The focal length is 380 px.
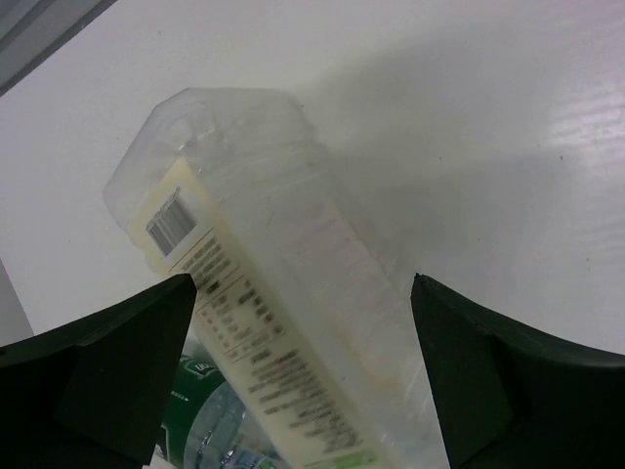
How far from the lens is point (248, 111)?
217mm

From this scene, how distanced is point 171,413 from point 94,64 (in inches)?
9.43

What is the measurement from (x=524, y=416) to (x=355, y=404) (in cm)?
7.5

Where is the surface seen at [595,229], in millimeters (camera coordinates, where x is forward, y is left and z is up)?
(157, -115, 2)

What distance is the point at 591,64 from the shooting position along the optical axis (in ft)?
0.471

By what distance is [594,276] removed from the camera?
161 millimetres

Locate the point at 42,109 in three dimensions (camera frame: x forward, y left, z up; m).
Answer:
(0.303, 0.219, 0.100)

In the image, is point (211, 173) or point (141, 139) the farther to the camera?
point (141, 139)

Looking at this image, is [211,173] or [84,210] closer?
[211,173]

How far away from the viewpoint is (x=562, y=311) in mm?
171

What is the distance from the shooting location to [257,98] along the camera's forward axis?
212 millimetres

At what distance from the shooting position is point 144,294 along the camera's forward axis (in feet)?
0.394

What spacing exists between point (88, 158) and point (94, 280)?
108mm

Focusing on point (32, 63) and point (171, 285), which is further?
point (32, 63)

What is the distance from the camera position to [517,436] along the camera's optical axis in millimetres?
72

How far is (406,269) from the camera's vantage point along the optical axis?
19.9 cm

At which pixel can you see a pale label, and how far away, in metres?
(264, 282), 0.139 metres

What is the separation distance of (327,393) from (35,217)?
34.5 centimetres

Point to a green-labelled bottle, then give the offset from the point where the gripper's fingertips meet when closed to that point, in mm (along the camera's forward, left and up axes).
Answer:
(201, 396), offset (89, 65, -82)
